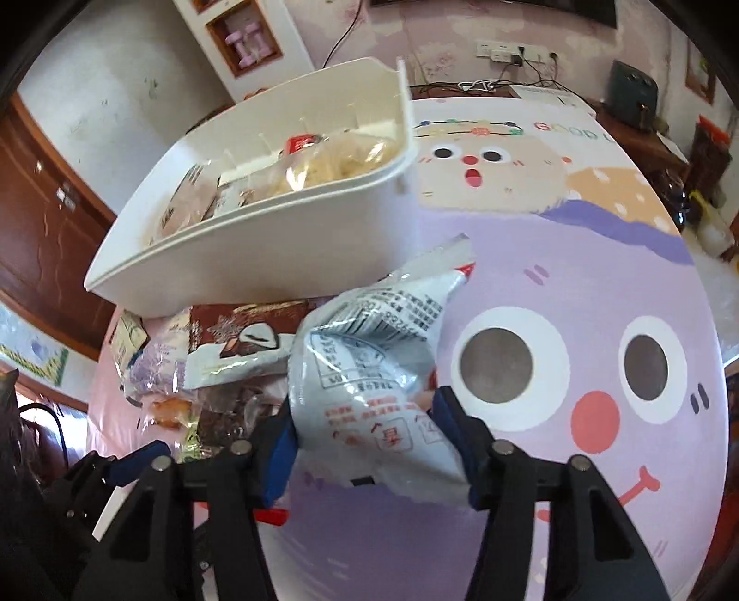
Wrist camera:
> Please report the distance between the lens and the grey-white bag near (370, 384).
About 9.0 cm.
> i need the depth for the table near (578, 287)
About 13.5 cm.
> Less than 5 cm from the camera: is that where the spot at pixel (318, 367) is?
No.
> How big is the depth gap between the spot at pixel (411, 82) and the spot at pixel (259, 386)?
About 81.7 cm.
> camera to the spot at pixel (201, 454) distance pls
About 12.9 cm.
